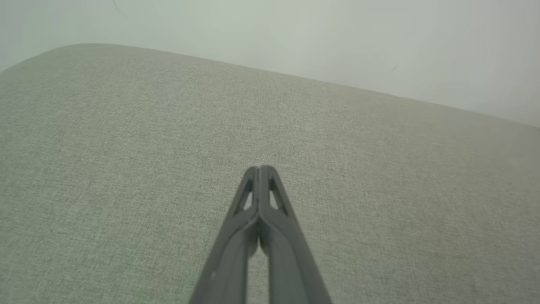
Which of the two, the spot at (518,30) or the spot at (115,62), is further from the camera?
The spot at (518,30).
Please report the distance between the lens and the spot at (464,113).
0.449m.
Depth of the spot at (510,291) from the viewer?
0.186m.
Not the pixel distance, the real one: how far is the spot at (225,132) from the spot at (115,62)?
0.221m.
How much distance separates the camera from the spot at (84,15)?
0.549m.
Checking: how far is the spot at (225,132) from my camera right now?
0.261m.
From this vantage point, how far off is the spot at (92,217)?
0.169m.
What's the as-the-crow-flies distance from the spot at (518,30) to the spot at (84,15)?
0.892m.
